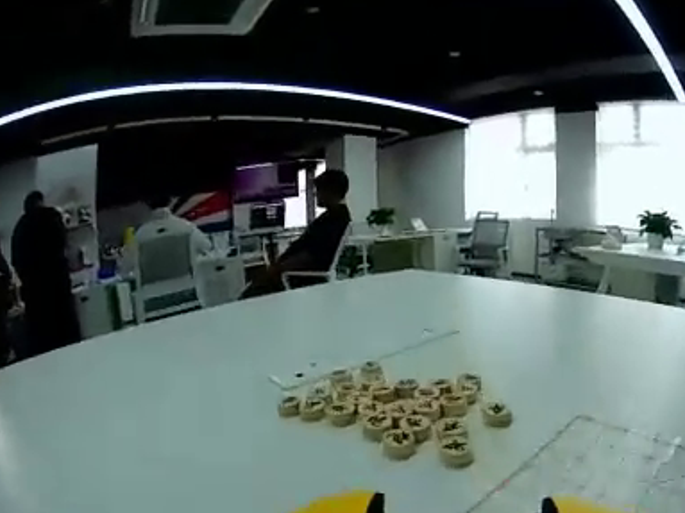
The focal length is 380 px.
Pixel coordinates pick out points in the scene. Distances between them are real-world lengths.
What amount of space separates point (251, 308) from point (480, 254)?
3768 millimetres

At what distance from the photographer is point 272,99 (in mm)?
4883

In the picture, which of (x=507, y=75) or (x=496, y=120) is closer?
(x=507, y=75)

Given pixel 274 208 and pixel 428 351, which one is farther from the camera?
pixel 274 208

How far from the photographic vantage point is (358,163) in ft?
21.931

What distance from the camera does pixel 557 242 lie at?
167.77 inches

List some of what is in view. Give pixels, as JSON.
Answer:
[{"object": "broad white bench", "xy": [102, 454]}]

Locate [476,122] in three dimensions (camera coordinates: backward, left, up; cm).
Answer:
(-552.4, -197.6, 220.5)

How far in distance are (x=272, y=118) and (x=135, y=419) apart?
18.606 ft

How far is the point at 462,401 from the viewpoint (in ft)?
1.036

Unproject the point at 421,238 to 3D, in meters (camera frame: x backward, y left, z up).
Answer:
(-4.200, -0.874, 0.204)

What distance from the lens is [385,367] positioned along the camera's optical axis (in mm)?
449

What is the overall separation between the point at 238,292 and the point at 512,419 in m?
2.891

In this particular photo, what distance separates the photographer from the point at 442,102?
5017 mm

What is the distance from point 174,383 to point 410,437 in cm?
34.6

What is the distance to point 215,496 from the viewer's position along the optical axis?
231mm

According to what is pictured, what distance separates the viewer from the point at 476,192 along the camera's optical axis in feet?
18.226

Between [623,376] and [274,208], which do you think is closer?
[623,376]
